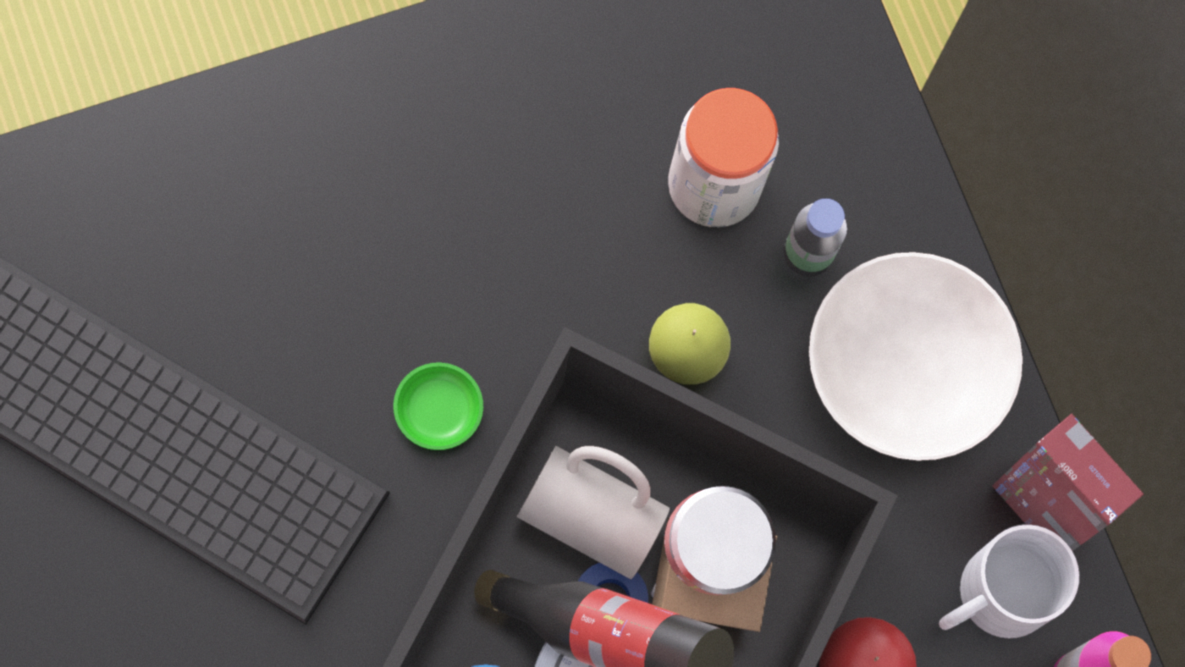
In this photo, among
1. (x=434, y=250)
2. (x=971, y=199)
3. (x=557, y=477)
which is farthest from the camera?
(x=971, y=199)

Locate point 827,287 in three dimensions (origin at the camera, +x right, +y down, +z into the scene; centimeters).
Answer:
(20.4, -4.0, 213.0)

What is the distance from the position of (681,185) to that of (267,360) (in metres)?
0.382

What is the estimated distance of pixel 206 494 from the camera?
2.035 meters

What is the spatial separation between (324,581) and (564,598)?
22.4 cm

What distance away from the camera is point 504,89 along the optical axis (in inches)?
85.09

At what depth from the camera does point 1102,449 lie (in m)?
1.933

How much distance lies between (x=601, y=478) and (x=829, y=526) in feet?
0.696

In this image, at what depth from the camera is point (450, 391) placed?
2081mm

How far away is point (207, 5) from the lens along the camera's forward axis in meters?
3.042

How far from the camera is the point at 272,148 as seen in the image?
2.134 meters

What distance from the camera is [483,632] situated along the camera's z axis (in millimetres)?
2029

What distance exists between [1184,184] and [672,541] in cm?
72.4

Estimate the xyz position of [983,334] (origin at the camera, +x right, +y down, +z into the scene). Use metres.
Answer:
(0.336, 0.001, 2.104)

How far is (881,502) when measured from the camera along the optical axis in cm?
195.9

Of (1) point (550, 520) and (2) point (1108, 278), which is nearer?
(1) point (550, 520)

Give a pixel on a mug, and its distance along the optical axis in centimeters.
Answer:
(1016,582), 206.6 centimeters

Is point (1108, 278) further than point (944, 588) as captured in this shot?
Yes
